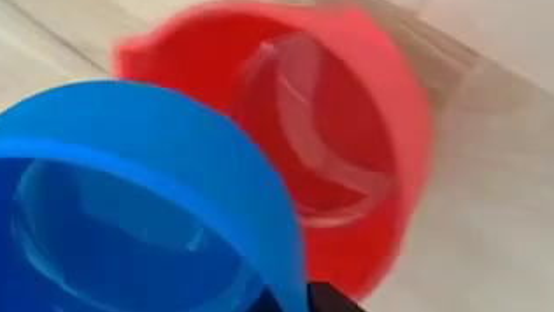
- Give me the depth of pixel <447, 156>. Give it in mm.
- 174 millimetres
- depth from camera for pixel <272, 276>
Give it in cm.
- 7.7 centimetres
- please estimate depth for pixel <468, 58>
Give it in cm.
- 16.3 centimetres
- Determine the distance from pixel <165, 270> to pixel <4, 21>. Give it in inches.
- 6.5 inches
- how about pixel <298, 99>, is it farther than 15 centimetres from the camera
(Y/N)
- Y
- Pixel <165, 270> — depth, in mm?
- 132 millimetres
